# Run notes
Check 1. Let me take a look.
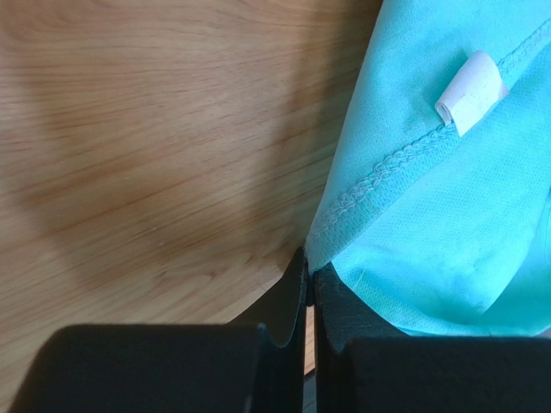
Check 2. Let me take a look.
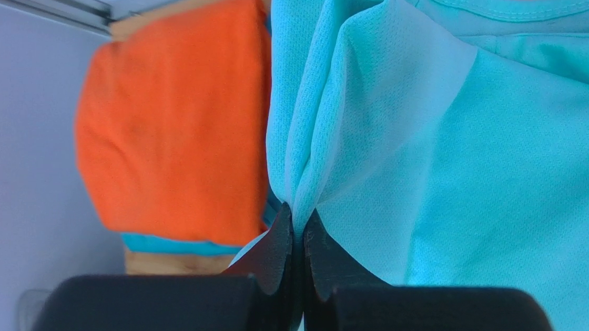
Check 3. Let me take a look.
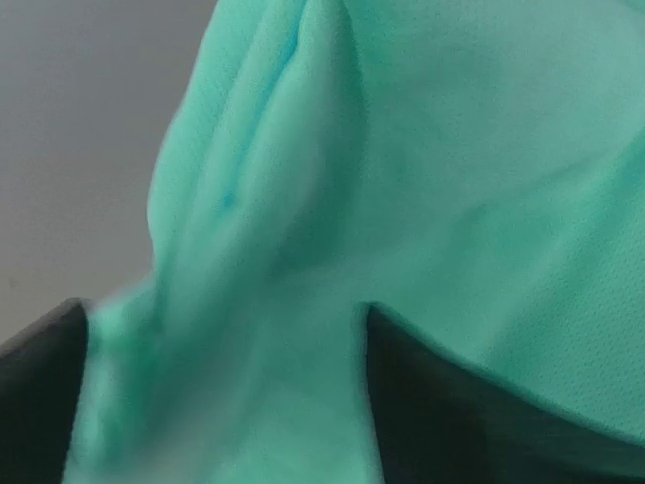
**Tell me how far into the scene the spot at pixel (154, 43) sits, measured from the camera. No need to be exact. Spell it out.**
two hundred sixty-six millimetres

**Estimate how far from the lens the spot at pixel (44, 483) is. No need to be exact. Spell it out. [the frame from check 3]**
one hundred three millimetres

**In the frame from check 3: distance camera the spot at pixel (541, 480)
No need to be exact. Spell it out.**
sixty-seven millimetres

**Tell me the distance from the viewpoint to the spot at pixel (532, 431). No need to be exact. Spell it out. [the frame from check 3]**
eighty-two millimetres

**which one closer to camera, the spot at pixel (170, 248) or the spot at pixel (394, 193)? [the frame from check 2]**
the spot at pixel (394, 193)

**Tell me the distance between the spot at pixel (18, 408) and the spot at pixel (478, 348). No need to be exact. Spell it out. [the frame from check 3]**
one hundred forty-one millimetres

